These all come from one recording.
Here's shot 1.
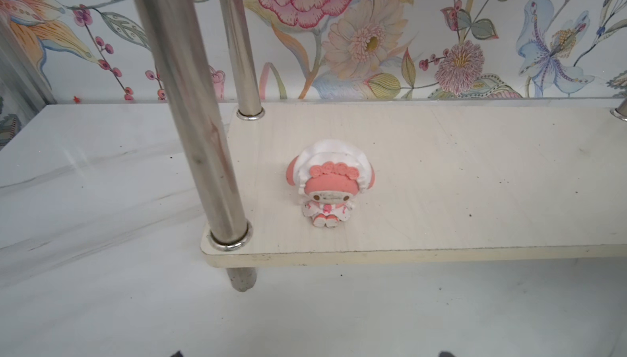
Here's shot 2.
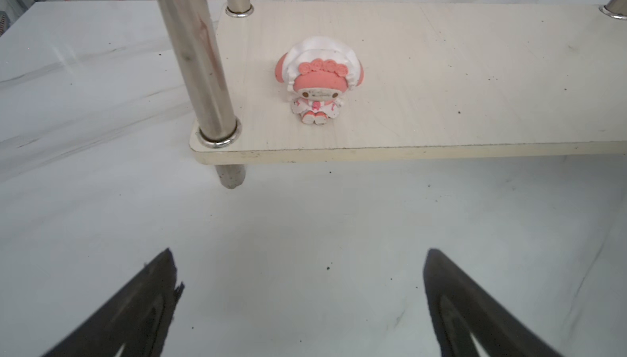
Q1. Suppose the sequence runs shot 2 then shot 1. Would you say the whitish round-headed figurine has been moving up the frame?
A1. No.

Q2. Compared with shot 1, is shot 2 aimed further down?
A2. Yes.

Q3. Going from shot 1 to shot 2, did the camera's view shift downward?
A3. Yes.

